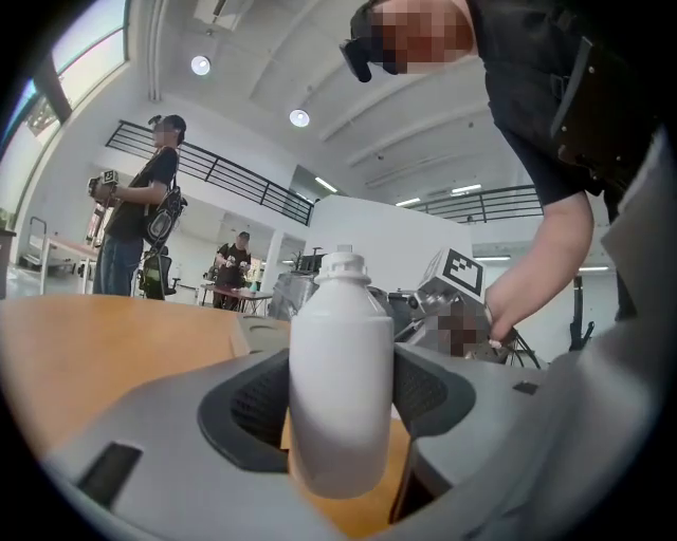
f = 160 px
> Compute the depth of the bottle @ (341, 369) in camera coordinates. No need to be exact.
roughly 0.1 m
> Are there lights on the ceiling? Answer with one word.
Yes
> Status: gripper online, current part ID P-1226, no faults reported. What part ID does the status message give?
P-1226
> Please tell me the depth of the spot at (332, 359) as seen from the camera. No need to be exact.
roughly 0.1 m
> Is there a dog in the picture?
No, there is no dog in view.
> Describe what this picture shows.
A gripper with dark pads holds a white bottle over a wooden surface in a large bright room, with a person leaning in on the right and two others standing in the background.
